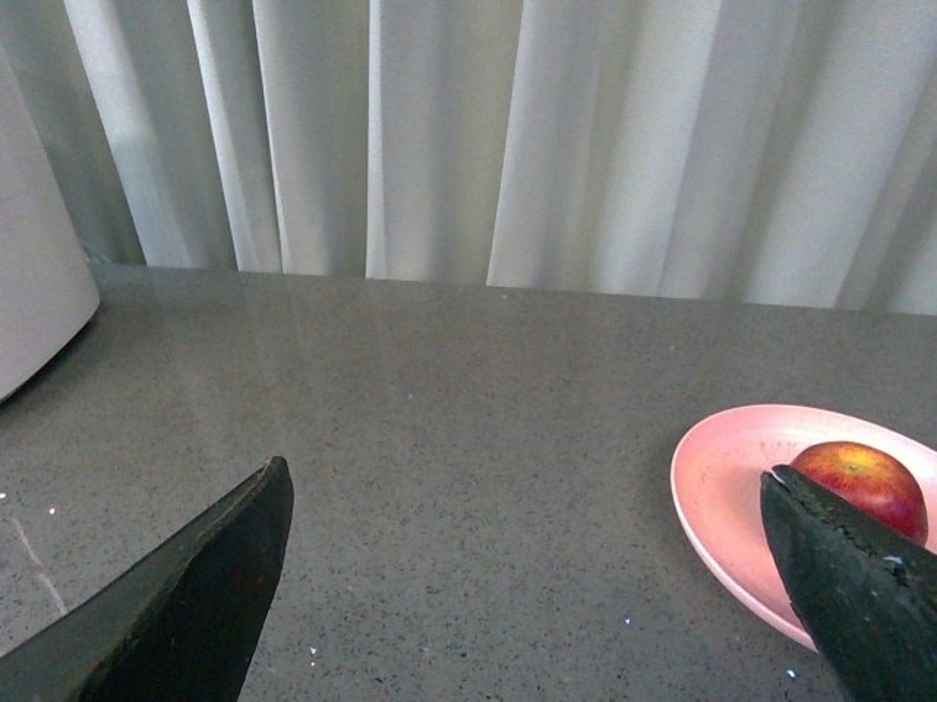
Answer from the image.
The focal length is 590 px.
**Along the approach direction, how far is the apple past the fingertips in m?**
0.181

**Determine if the end effector, advanced 0.37 m along its pointing direction, would still be short of the plate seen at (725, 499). Yes or no?**
No.

**In order to align with the apple, should the arm translate left or right?**
right

**The plate, left of the hand or right of it?**
right

